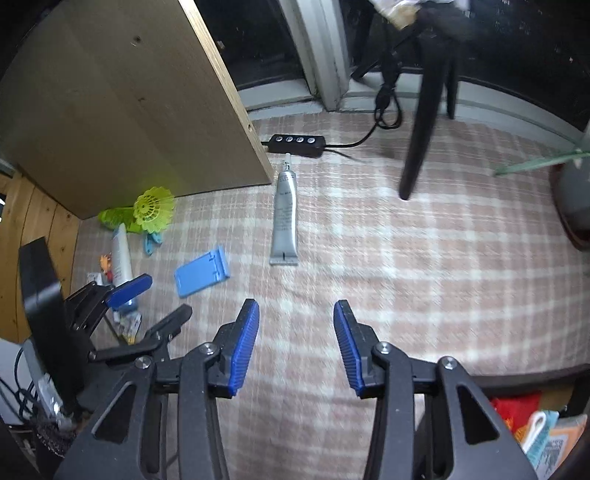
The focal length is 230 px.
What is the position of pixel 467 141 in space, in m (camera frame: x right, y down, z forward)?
(0.215, -0.127, 0.203)

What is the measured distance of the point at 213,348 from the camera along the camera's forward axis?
76 millimetres

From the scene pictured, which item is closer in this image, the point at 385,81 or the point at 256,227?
the point at 385,81

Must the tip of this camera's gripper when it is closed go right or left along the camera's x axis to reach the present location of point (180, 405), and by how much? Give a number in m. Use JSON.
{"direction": "left", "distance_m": 0.035}

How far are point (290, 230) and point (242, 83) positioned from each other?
9.45 inches

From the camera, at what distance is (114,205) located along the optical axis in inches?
12.17

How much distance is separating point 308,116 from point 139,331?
0.380m

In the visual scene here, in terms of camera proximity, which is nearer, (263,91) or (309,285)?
(309,285)

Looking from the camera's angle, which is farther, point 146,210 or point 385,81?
point 146,210

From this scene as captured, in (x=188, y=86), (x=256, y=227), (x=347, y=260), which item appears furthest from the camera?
(x=256, y=227)

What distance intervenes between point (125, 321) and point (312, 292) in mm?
281

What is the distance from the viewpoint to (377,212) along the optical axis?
0.214m

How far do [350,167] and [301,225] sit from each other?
84mm

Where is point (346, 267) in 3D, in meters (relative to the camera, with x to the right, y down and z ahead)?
(0.048, 0.023, 0.209)

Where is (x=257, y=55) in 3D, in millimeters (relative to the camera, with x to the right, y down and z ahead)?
(-51, -250, 223)

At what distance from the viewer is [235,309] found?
22.6cm

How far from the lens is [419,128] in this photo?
0.151 m

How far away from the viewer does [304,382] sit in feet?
0.623

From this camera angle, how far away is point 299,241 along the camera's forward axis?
0.742ft

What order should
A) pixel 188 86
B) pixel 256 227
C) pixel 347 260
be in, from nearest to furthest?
pixel 188 86, pixel 347 260, pixel 256 227

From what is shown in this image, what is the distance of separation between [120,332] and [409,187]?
44.1 cm

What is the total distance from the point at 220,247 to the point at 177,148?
0.394ft

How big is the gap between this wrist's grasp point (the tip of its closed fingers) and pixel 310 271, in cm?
8.9

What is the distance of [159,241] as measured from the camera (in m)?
0.275

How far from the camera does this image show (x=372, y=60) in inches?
7.49

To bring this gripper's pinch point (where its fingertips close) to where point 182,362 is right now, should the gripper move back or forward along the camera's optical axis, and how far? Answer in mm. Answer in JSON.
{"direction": "back", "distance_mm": 62}

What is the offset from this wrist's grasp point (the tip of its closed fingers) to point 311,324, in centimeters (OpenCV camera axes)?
(1.3, 4.0, 7.5)
